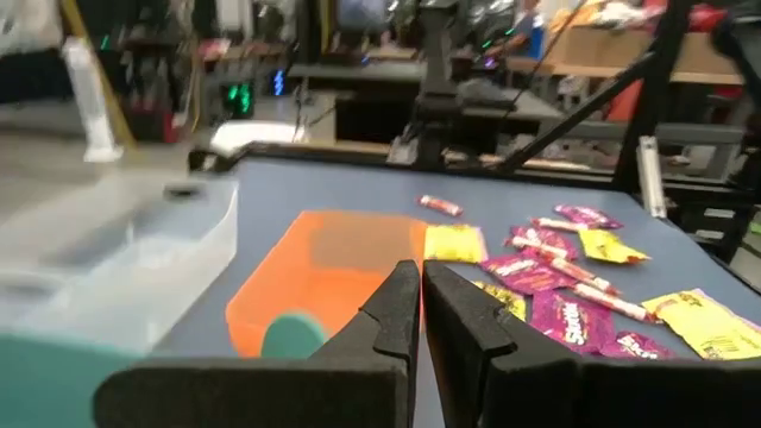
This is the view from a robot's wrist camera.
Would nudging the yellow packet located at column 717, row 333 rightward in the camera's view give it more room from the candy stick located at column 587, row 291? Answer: yes
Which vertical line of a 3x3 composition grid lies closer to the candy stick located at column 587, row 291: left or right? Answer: right
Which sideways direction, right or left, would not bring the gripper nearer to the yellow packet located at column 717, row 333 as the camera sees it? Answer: left
